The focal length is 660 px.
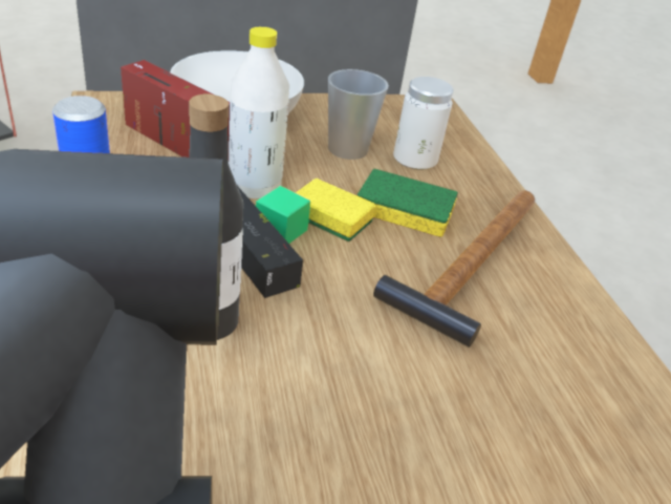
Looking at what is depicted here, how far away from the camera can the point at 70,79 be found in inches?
103.86

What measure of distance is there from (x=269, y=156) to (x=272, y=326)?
0.774 feet

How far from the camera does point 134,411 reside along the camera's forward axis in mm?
311

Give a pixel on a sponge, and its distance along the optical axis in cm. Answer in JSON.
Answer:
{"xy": [337, 210], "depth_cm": 77.4}

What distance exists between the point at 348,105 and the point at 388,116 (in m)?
0.197

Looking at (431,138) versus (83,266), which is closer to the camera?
(83,266)

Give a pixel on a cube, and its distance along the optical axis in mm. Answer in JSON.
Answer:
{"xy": [285, 212], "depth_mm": 726}

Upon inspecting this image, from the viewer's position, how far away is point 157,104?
0.860 m

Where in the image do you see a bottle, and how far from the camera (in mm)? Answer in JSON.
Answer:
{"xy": [258, 117], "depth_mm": 753}

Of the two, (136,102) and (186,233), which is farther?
(136,102)

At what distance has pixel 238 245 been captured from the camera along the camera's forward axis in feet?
1.884

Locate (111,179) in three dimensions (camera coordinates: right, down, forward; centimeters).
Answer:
(-10.8, -3.5, 31.3)

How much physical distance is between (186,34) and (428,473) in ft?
3.229

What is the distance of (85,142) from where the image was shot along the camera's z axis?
2.225 feet

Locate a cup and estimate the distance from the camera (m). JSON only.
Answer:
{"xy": [353, 111], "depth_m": 0.872}

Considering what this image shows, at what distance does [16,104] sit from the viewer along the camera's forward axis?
2.420m

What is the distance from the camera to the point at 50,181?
1.005 ft

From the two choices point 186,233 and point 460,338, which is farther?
point 460,338

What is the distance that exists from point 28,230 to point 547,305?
573 mm

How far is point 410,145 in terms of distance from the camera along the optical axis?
901mm

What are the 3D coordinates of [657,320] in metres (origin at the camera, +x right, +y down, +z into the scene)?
(0.899, 0.192, 1.878)
